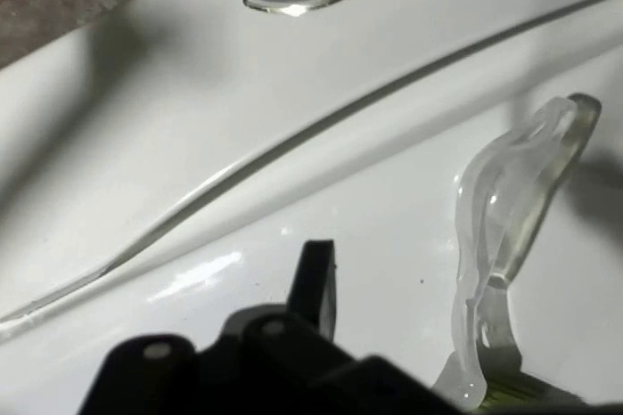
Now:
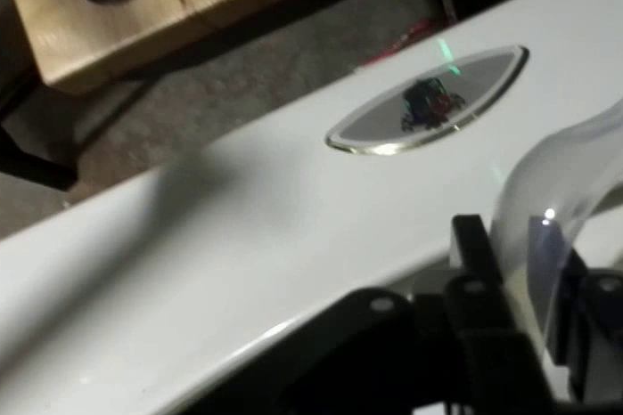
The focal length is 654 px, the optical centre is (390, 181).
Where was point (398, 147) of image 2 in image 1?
[308, 7]
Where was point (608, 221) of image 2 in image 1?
[477, 67]
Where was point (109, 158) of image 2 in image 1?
out of view
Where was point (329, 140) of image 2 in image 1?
[246, 0]
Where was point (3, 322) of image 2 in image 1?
out of view
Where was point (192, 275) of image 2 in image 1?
[145, 127]
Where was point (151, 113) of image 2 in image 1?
out of view
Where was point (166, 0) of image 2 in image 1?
out of view
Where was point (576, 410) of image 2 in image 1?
on the gripper
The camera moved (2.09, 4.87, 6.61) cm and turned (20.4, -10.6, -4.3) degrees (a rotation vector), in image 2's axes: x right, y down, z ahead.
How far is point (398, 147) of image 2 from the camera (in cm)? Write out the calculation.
Same point in image 1: (308, 7)
Lens distortion: small
With the camera's turn undone = (308, 7) rotated by (-20.4, 10.6, 4.3) degrees = (435, 244)
Disparity in y = 244 - 147 = 97 px
Pixels from centre = 244 - 181 = 63 px
Depth = (focal length * move down - pixels from centre * move ahead) / disparity = (654 * 4.87 - 63 * 6.61) / 97 = (3184.98 - 416.43) / 97 = 2768.55 / 97 = 28.5 cm
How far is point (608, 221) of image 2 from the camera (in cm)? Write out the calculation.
Same point in image 1: (477, 67)
Lens distortion: small
With the camera's turn undone = (477, 67) rotated by (-20.4, 10.6, 4.3) degrees = (606, 315)
Disparity in y = 315 - 221 = 94 px
Pixels from centre = 315 - 181 = 134 px
Depth = (focal length * move down - pixels from centre * move ahead) / disparity = (654 * 4.87 - 134 * 6.61) / 94 = (3184.98 - 885.74) / 94 = 2299.24 / 94 = 24.5 cm
